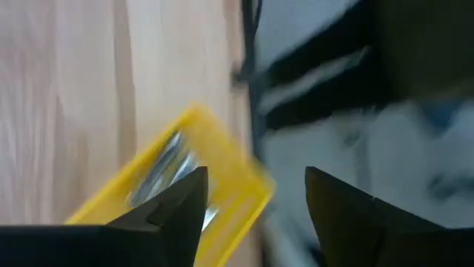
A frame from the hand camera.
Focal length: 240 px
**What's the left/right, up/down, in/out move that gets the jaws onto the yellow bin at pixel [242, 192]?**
0.007 m left, 0.081 m down, 0.112 m forward

